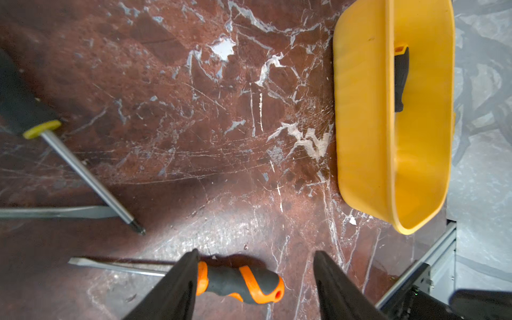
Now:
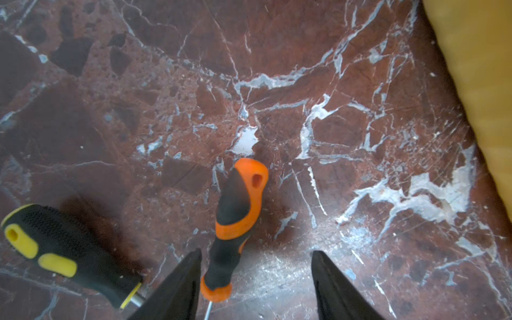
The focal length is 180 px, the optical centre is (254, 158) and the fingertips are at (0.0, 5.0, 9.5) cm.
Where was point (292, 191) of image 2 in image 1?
[246, 104]
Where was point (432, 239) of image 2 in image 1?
[308, 167]
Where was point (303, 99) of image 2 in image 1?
[269, 46]
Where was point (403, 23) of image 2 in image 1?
[323, 43]
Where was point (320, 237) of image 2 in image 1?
[255, 145]
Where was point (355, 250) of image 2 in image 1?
[272, 161]
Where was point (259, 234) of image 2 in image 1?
[213, 126]
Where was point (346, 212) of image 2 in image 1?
[273, 134]
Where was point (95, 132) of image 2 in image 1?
out of view
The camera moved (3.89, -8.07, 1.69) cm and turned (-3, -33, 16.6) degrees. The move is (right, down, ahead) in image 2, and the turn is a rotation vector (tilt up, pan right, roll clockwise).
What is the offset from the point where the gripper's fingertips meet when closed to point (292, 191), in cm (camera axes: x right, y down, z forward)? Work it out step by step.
Match in image 1: (246, 104)
Lens distortion: small
With the camera's turn undone = (246, 104) rotated by (3, 33, -16.6) degrees = (338, 74)
Shift in y = 74 - 191 = -117 px
Pixels from centre = 74 - 158 = -84 px
Depth = (focal length * move down - pixels from centre * move ahead) / shift = (180 * (-8.07) - (-84) * 1.69) / (-117) = (-1452.6 - (-141.96)) / (-117) = -1310.64 / (-117) = 11.2 cm
Right of the camera ~ 2.4 cm
Down from the camera ~ 1.9 cm
From the fingertips = (right, down, depth) - fingertips = (2.4, 1.9, 11.2) - (0.0, 5.0, 9.5) = (2.4, -3.1, 1.7) cm
Between the fingers? no
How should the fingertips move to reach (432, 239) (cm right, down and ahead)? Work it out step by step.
Match in image 1: (308, 167)
Lens distortion: small
With the camera's turn undone = (308, 167) rotated by (3, 33, -16.6) degrees = (463, 116)
Shift in y = 116 - 239 = -123 px
Pixels from centre = 116 - 158 = -42 px
Depth = (focal length * move down - pixels from centre * move ahead) / shift = (180 * (-8.07) - (-42) * 1.69) / (-123) = (-1452.6 - (-70.98)) / (-123) = -1381.62 / (-123) = 11.2 cm
Right of the camera ~ 11.1 cm
Down from the camera ~ 4.7 cm
From the fingertips = (right, down, depth) - fingertips = (11.1, 4.7, 11.2) - (0.0, 5.0, 9.5) = (11.1, -0.3, 1.7) cm
Between the fingers? no
